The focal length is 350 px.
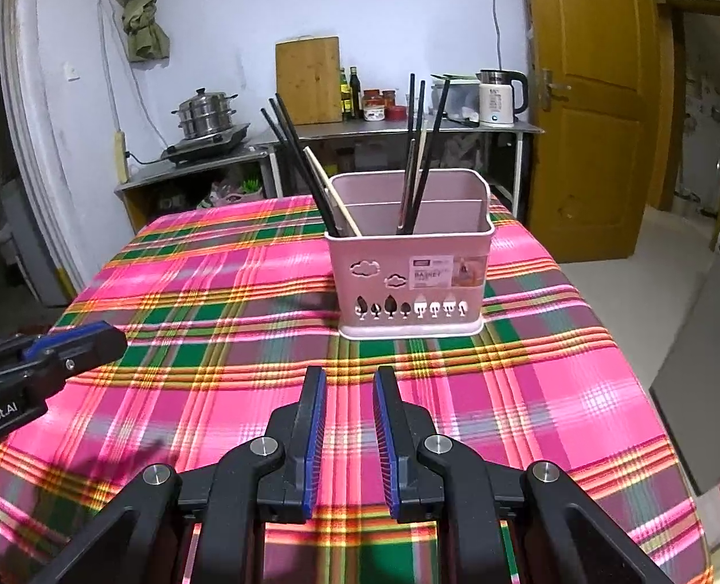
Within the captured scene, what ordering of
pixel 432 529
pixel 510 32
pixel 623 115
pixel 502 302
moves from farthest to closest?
pixel 510 32 > pixel 623 115 > pixel 502 302 > pixel 432 529

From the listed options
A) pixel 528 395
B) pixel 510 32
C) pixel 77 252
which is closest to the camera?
pixel 528 395

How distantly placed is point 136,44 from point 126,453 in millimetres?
1903

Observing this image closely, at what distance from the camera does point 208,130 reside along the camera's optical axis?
4.339ft

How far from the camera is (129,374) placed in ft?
1.071

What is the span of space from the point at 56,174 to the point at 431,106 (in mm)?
1701

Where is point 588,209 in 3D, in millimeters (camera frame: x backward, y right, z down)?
(-1497, 1171, -419)

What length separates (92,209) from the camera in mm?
1130

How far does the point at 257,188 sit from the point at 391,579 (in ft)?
4.665

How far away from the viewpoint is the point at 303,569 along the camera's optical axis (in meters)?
0.173

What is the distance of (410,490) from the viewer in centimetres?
7.0

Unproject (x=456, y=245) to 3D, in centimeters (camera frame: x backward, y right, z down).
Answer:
(-28.8, 8.1, -3.9)

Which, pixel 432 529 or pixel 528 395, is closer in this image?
pixel 432 529

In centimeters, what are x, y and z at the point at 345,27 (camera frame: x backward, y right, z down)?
(-134.9, -5.7, -127.0)

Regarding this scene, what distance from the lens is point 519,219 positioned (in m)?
1.575

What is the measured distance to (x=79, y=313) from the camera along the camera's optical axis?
428 millimetres

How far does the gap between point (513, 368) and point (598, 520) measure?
0.861 feet

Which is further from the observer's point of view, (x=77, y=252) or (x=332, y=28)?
(x=332, y=28)

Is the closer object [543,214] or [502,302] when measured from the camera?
[502,302]

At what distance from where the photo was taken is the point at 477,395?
0.916ft

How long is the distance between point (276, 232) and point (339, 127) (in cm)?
101.8

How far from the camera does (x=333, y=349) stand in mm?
340

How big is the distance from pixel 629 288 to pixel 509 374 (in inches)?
68.22
